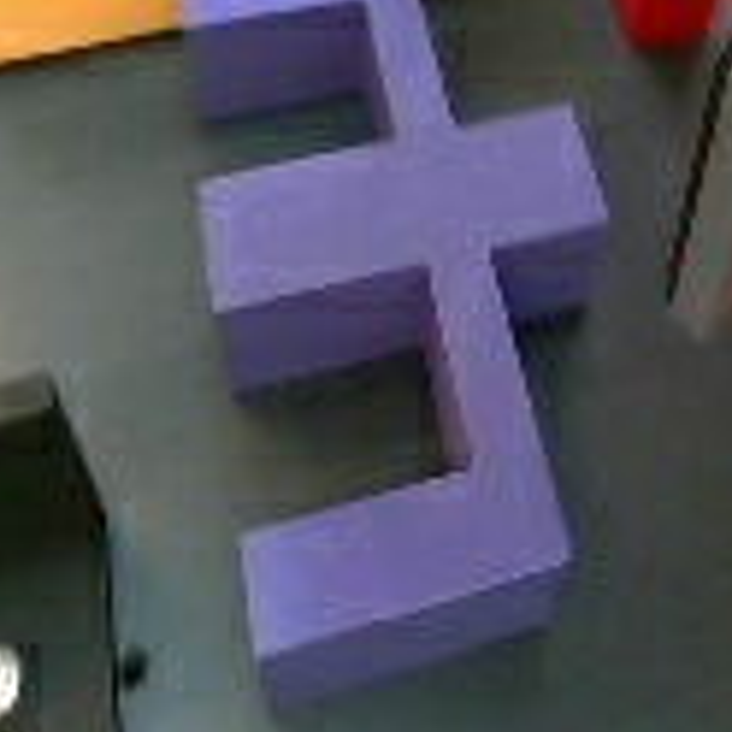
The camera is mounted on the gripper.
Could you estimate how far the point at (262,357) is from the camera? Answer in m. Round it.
approx. 0.24 metres

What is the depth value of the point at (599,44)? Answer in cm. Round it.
approx. 30 centimetres

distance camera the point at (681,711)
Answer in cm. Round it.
approx. 21 centimetres

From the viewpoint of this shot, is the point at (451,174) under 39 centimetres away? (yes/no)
yes

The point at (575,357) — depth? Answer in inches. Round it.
approx. 10 inches

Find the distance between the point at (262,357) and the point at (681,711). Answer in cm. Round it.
approx. 12 centimetres

